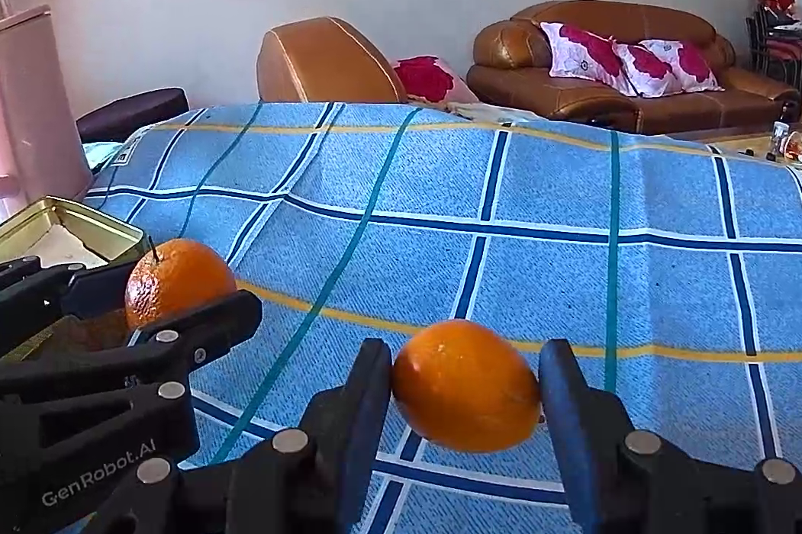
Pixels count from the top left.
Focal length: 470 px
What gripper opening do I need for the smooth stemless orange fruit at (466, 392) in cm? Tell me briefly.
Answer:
That'd be about 4.0 cm.
